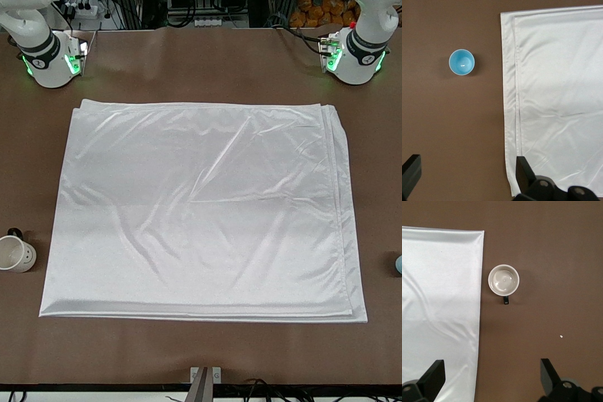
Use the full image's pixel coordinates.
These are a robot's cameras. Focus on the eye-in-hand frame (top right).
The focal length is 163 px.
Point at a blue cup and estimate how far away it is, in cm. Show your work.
Position in the image: (461, 62)
Opposite edges: (461, 49), (461, 75)
Span in pixels = 75 − 49 = 26 px
Physical span ≈ 8.5 cm
Distance from the camera = focal length × physical span ÷ span in pixels = 163 × 8.5 ÷ 26 = 53.3 cm
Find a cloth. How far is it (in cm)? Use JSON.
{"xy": [561, 96], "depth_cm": 57.5}
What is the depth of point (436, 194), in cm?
63.8
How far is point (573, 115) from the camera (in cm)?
58.5
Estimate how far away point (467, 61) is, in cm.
54.9
